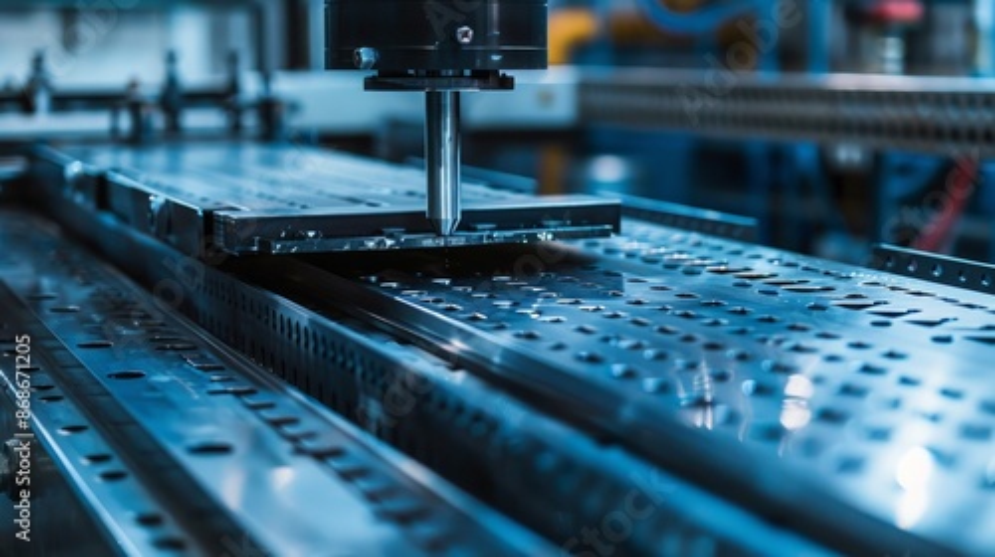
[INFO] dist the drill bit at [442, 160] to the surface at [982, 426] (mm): 382
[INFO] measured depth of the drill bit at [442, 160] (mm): 1147
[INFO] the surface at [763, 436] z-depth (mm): 845
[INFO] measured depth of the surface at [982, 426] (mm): 857
